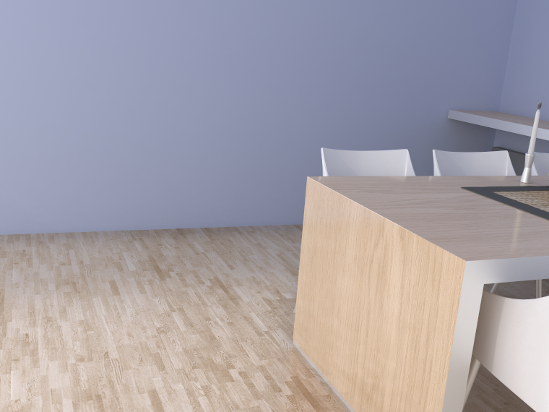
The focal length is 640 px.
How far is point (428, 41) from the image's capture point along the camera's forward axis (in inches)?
177

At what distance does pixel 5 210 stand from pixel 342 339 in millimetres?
2401

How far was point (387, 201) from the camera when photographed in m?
2.19

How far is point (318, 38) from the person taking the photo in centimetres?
419

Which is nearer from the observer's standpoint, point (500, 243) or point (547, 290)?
point (500, 243)

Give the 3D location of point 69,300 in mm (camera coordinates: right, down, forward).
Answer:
(-940, 434, 2955)

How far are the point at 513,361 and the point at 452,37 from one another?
335 centimetres

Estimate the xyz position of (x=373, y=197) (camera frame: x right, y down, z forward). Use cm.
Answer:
(35, -3, 223)

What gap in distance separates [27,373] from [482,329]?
1584 millimetres

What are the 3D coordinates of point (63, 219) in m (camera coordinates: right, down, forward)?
(-1.27, 0.08, 3.91)

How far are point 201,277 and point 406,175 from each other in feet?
3.93

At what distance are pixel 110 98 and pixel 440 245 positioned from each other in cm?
264

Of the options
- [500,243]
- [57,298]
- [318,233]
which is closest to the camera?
[500,243]

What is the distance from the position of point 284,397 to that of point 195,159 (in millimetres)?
2154

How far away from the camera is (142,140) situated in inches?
156

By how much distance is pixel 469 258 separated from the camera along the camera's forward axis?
163cm

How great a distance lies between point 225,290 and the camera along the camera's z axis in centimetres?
321

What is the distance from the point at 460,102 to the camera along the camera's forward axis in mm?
4711

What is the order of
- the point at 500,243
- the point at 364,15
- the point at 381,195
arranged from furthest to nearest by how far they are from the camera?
1. the point at 364,15
2. the point at 381,195
3. the point at 500,243

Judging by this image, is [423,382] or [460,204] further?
[460,204]

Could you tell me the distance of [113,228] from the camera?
159 inches

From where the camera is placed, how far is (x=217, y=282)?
10.8 ft

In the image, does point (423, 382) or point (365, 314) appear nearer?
point (423, 382)
